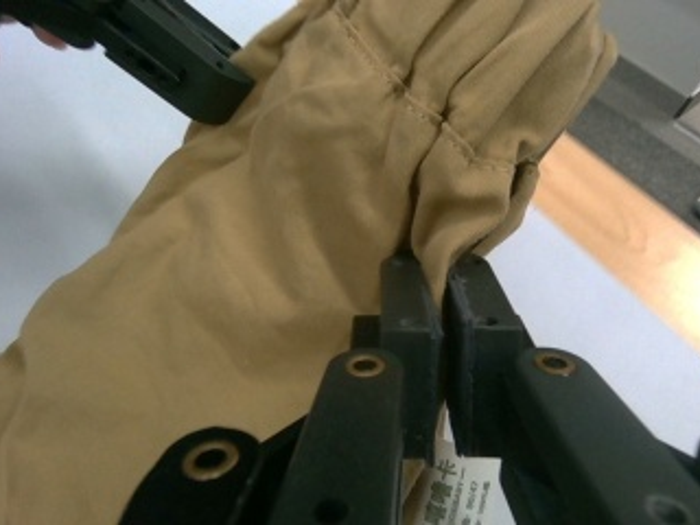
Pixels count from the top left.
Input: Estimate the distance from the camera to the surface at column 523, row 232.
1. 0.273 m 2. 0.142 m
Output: 1
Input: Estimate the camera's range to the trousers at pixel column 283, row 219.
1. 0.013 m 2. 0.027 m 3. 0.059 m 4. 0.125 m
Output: 4
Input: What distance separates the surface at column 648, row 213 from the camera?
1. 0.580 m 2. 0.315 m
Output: 2
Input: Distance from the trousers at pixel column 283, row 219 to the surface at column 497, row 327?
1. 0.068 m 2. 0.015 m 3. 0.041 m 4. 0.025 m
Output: 1
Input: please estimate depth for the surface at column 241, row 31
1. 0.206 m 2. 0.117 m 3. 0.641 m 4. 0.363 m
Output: 4
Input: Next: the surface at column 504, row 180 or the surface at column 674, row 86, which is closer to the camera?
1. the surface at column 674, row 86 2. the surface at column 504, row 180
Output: 2
